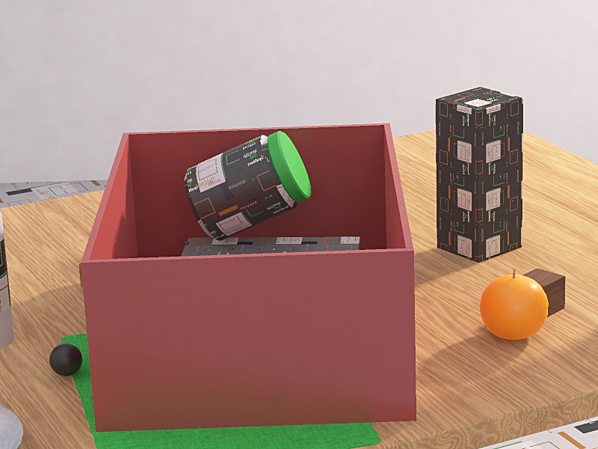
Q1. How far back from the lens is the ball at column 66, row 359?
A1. Its depth is about 1.66 m.

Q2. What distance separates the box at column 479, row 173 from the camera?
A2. The camera is 1.89 m from the box at column 479, row 173.

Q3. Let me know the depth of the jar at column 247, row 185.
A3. 1.76 m or so.

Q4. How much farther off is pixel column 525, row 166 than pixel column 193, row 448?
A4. Something like 0.73 m.

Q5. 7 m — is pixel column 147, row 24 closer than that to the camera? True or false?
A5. true

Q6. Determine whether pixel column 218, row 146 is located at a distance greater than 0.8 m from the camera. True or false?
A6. true

